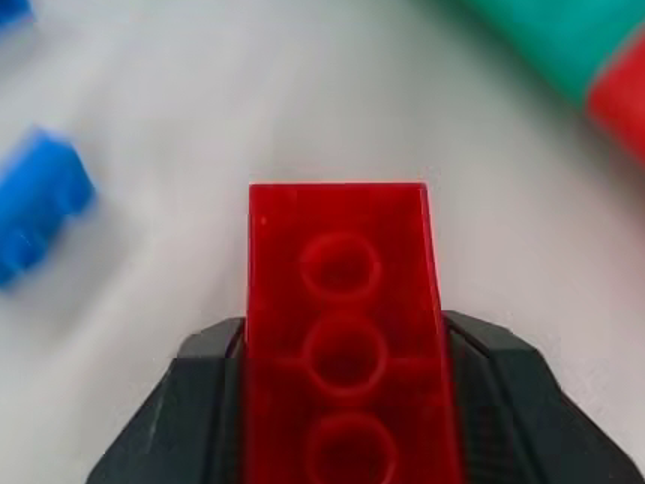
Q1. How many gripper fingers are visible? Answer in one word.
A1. Two

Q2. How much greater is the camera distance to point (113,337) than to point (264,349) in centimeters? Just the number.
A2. 4.0

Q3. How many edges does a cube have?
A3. Twelve edges

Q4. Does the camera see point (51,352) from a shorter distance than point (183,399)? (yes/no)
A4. no

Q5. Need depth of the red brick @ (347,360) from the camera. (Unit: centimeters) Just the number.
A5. 8.5

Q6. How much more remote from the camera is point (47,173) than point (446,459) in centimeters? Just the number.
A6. 4.9

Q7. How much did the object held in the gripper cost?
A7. Can't tell from the photo.

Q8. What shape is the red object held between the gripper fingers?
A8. It is a rectangular block.

